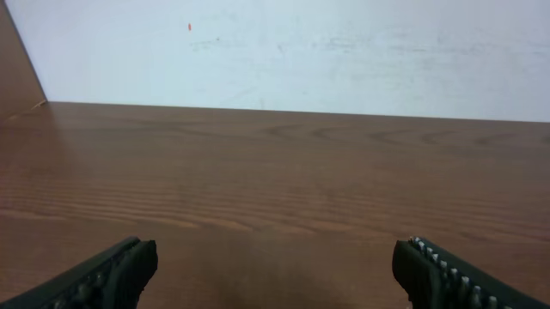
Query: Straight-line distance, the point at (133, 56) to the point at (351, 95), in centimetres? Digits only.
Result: 46.1
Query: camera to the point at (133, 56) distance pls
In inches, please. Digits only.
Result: 22.4
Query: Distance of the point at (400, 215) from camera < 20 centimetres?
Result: nope
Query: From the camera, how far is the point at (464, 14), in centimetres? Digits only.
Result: 50.5
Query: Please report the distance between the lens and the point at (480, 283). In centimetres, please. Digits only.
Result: 6.4
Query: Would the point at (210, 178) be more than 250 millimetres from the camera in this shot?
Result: yep
